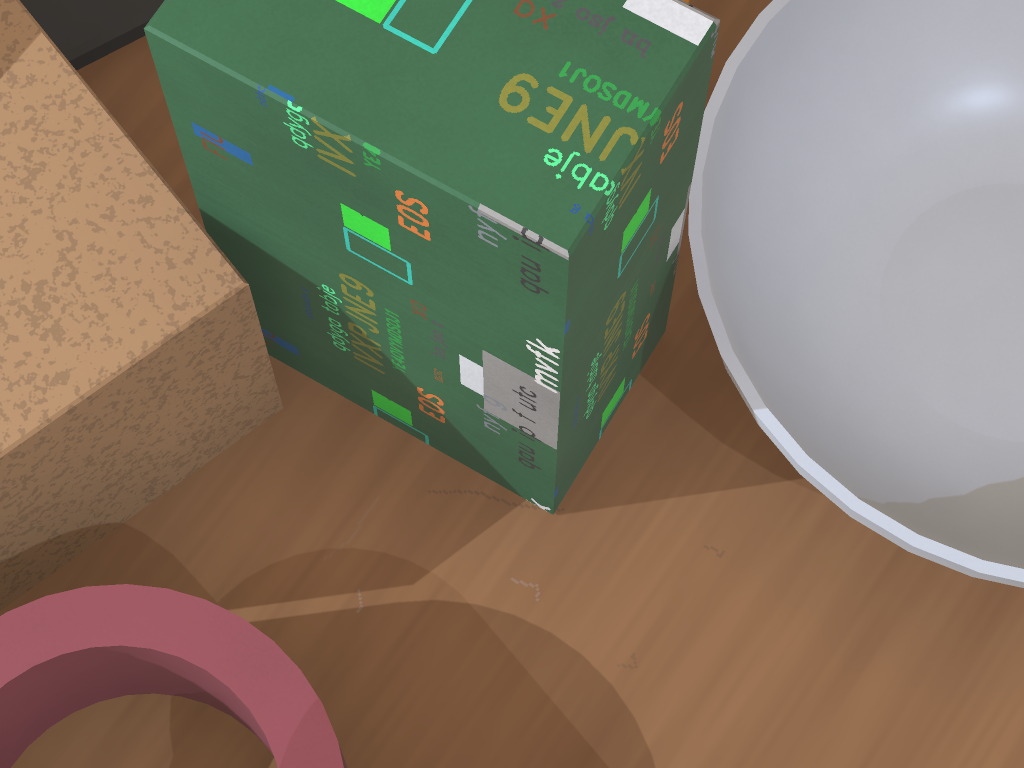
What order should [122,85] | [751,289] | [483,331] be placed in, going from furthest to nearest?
[122,85] > [751,289] > [483,331]

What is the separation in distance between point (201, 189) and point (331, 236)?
37 millimetres

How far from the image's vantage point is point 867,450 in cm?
54.3

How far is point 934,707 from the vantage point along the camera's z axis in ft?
1.753

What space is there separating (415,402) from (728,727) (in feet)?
0.355

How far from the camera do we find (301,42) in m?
0.417

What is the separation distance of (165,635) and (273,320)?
3.41 inches

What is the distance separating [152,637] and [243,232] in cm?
9.2

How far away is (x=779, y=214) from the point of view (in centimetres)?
55.9

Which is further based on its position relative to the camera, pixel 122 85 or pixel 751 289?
pixel 122 85

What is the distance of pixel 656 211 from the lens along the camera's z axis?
0.464m

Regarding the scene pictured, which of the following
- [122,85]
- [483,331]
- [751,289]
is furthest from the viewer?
[122,85]

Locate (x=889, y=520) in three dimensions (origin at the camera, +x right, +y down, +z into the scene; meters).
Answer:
(0.083, 0.030, 0.490)

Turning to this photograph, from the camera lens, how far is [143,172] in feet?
1.622

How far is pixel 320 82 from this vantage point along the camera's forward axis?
1.360 feet

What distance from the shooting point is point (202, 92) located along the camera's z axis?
431mm

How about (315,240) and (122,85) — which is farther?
(122,85)

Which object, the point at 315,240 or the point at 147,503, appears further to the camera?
the point at 147,503

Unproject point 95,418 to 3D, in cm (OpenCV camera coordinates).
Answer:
(-9.2, 0.8, 48.8)

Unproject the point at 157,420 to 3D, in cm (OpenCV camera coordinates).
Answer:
(-8.2, 0.8, 51.2)

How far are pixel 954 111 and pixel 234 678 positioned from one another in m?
0.241

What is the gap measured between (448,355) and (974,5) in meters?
0.179

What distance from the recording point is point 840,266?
56.8 cm
